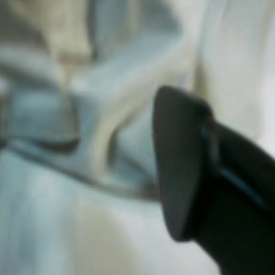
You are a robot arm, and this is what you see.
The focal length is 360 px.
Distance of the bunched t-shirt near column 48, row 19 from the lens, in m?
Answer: 0.153 m
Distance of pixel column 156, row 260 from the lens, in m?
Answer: 0.162 m
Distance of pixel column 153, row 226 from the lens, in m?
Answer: 0.163 m
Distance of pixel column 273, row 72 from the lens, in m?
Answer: 0.182 m
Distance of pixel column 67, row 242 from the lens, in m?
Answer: 0.154 m
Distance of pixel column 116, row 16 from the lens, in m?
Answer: 0.163 m
